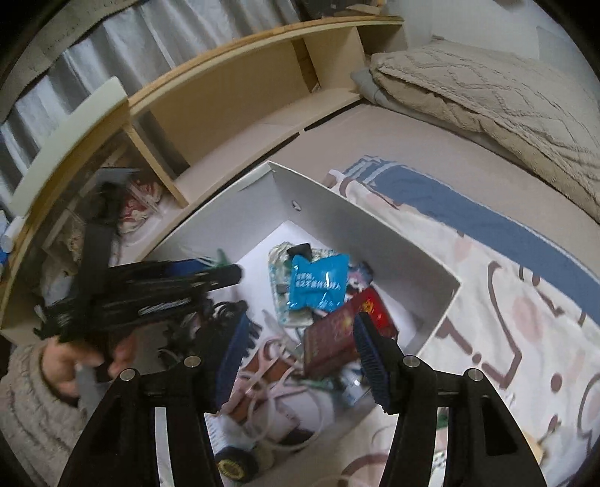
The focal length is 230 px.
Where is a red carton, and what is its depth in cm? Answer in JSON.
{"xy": [330, 349], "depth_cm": 18.8}
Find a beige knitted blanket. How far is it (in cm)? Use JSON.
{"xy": [465, 100], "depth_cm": 35.1}
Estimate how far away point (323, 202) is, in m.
0.249
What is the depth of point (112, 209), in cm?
10.6
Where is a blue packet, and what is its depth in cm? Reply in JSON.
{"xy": [317, 284], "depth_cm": 24.5}
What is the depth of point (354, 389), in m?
0.210
